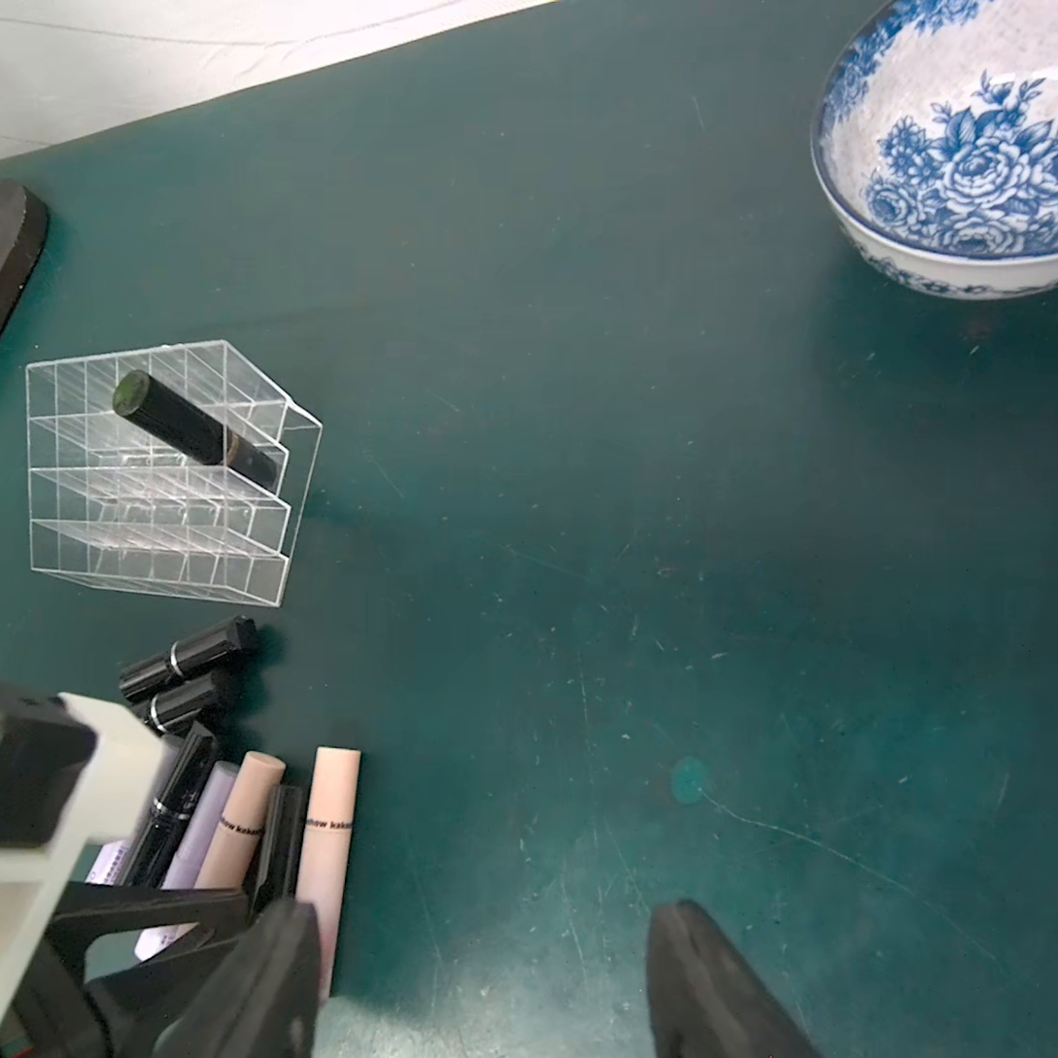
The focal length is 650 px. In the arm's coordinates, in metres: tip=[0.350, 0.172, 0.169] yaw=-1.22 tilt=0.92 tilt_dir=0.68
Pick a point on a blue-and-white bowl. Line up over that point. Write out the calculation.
Blue-and-white bowl: at (1027, 131)
Spot straight below the gripper: (648, 891)
Gap right in the picture ≈ 0.161 m
Gap up in the picture ≈ 0.235 m
Picture right, in the arm's axes = (cos(yaw), sin(yaw)) = (cos(-1.22), sin(-1.22)) = (0.344, -0.939)
Picture up, in the arm's axes = (-sin(yaw), cos(yaw)) = (0.939, 0.344)
Move = gap right · picture right + gap up · picture up = 0.161 · (0.344, -0.939) + 0.235 · (0.939, 0.344) = (0.276, -0.070) m
Goal = tip + move = (0.350, 0.172) + (0.276, -0.070) = (0.626, 0.102) m
Distance to move = √(0.276² + (-0.070)²) = 0.285 m
Lined up to begin with (within 0.02 m)? 0.285 ≥ 0.02, so no
